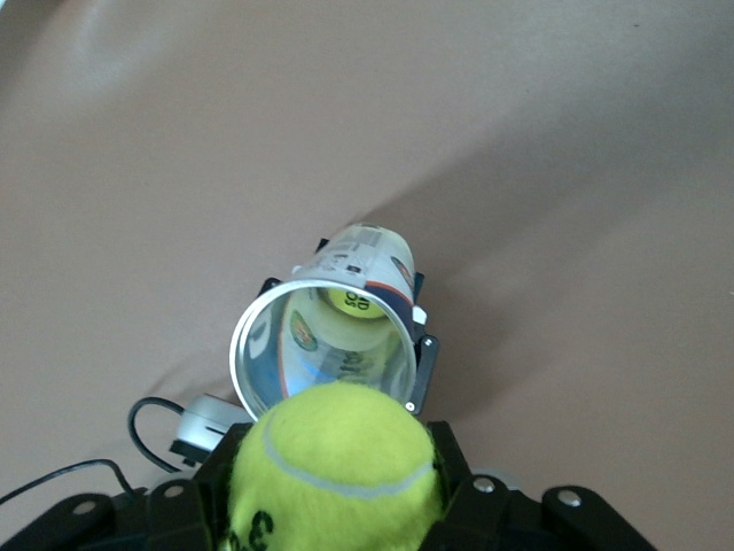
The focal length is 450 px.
Q: Give the depth of point <266, 88> relative to the camera. Use centimeters.
A: 36.3 cm
Q: At what distance from the camera does point <582, 436> appear? Use centimeters.
A: 38.6 cm
Q: What is the distance between the camera and point <618, 59>? Use centimeters.
A: 31.4 cm
Q: distance camera point <502, 168>
Use centimeters.
A: 34.6 cm
